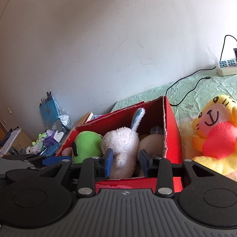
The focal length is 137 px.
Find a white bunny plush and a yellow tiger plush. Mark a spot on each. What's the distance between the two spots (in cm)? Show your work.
White bunny plush: pixel (122, 142), depth ≈ 23.4 cm
Yellow tiger plush: pixel (222, 135), depth ≈ 19.1 cm
Gap across the image ≈ 17.3 cm
Depth gap = 23.4 − 19.1 = 4.3 cm
Distance = √(gap across the image² + depth gap²) = √(17.3² + 4.3²) = 17.8 cm
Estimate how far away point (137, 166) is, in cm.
24.1
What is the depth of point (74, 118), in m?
0.97
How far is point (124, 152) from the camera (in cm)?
22.8
